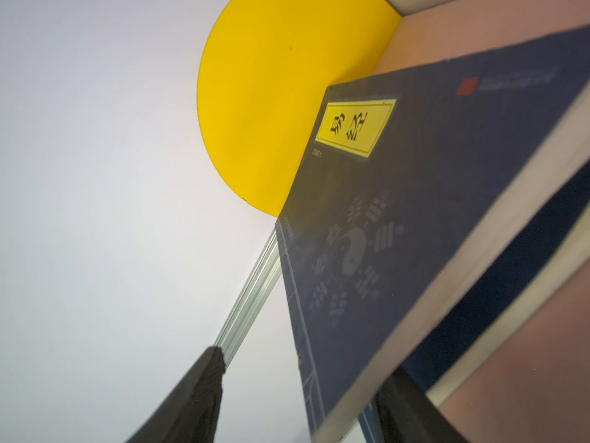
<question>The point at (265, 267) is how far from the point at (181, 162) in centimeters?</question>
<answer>Best guess: 16.4 cm.</answer>
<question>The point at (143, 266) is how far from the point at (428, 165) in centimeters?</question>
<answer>Best guess: 35.7 cm.</answer>
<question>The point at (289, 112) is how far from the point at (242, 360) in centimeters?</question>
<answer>Best guess: 41.7 cm.</answer>
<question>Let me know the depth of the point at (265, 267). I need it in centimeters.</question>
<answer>34.4 cm, roughly.</answer>
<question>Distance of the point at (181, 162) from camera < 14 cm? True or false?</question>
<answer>false</answer>
